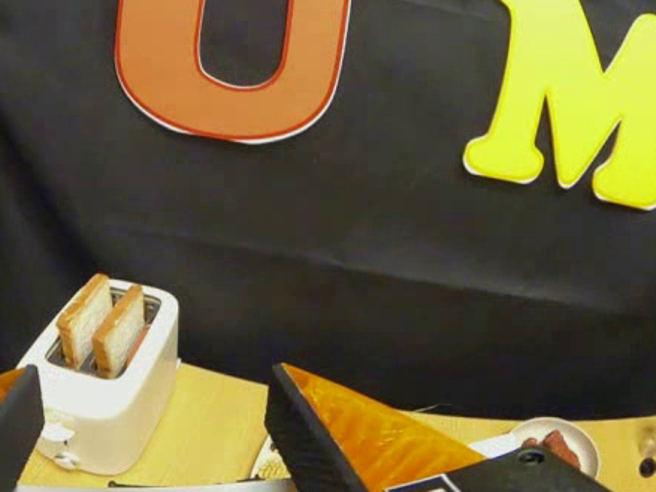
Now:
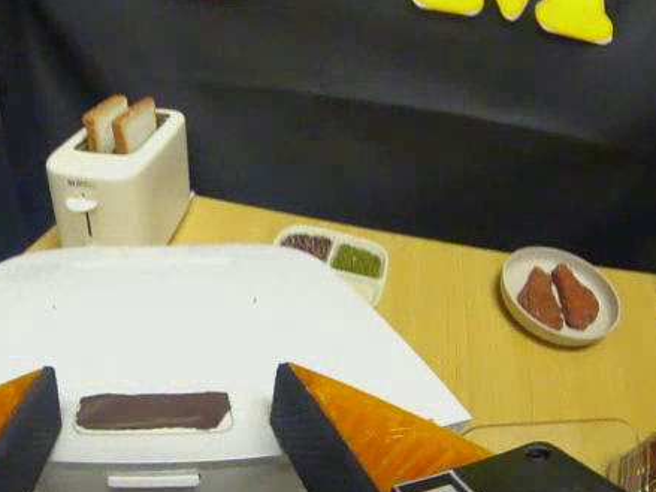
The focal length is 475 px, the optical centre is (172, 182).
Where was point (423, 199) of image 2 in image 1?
[426, 367]
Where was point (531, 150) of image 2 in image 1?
[549, 320]
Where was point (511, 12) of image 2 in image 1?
[569, 179]
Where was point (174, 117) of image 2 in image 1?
[166, 305]
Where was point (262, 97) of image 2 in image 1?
[267, 263]
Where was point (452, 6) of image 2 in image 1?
[506, 173]
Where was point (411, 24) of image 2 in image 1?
[455, 191]
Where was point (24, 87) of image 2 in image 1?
out of view
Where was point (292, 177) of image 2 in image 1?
[288, 343]
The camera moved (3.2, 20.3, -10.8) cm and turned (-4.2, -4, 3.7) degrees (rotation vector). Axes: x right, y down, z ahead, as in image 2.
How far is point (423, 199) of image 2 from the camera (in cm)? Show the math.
Match in image 1: (426, 367)
Lens distortion: too large to triangulate
Depth by eye: about 66.4 cm
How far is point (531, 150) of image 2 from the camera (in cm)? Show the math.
Match in image 1: (549, 320)
Lens distortion: too large to triangulate
Depth by eye: about 56.7 cm
